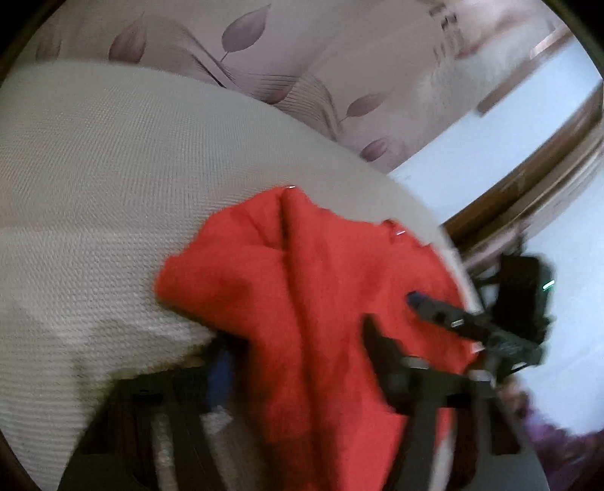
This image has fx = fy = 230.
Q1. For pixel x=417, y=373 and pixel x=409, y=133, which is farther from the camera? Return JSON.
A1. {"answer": "pixel x=409, y=133"}

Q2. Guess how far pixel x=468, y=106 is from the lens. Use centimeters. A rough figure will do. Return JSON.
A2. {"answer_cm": 35}

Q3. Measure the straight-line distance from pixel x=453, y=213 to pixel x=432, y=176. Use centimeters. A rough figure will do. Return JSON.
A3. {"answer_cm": 38}

